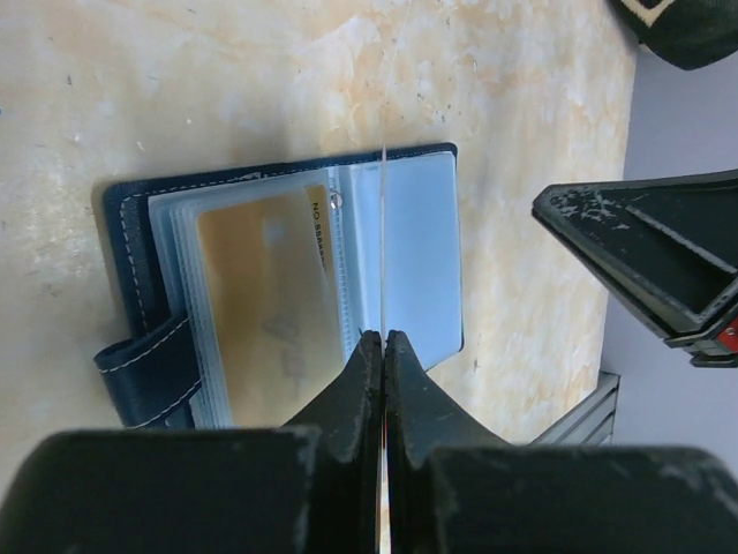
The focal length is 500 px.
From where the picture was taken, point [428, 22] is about 21.5 cm away.
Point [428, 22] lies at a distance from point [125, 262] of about 16.3 cm.
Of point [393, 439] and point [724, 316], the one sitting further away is point [724, 316].
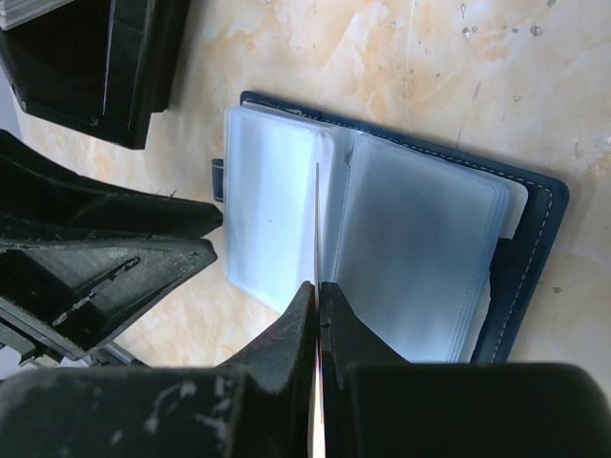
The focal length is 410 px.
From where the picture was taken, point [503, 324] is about 13.0 cm away.
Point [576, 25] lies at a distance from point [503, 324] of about 8.9 cm.
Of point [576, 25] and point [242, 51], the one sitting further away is point [242, 51].
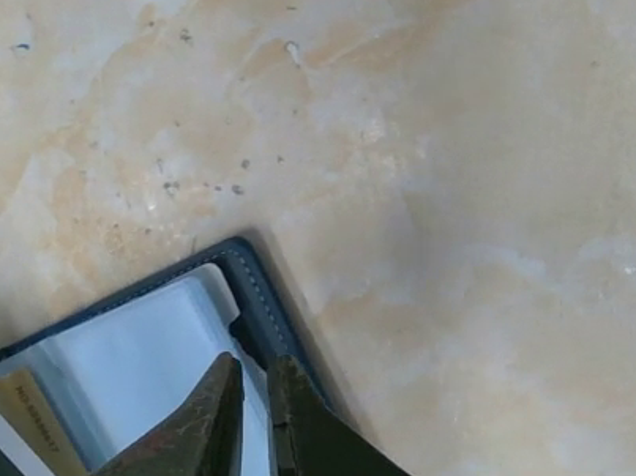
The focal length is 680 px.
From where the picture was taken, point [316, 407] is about 10.8 cm away.
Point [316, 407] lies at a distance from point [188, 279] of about 8.8 cm.
